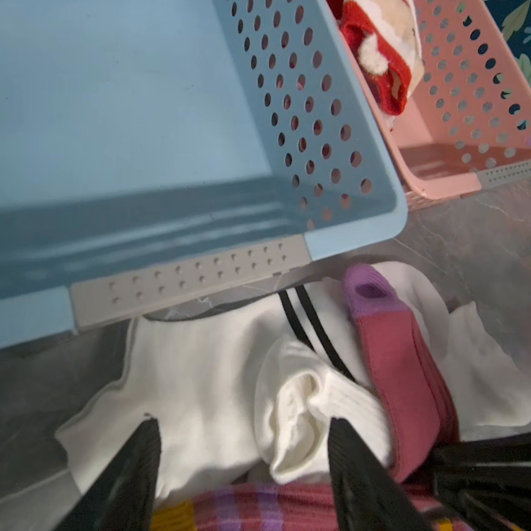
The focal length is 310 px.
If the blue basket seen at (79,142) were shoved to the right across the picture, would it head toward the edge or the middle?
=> the middle
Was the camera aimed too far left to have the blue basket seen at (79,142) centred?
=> no
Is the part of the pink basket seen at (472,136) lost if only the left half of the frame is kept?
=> yes
